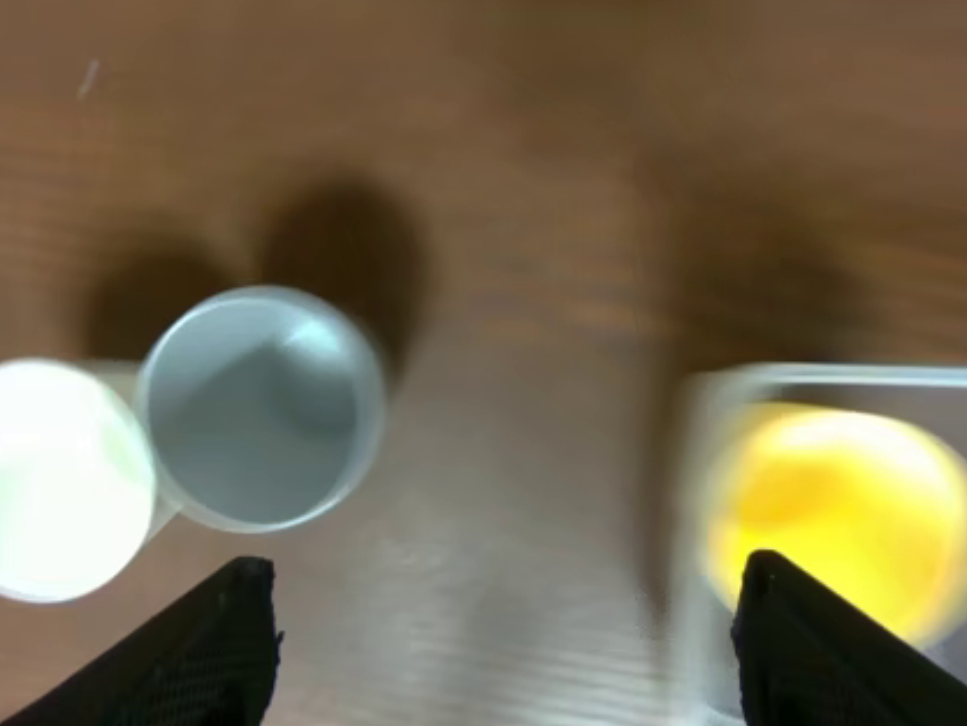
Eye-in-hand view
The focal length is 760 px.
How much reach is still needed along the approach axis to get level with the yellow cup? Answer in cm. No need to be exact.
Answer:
13 cm
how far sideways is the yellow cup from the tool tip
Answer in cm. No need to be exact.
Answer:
right by 12 cm
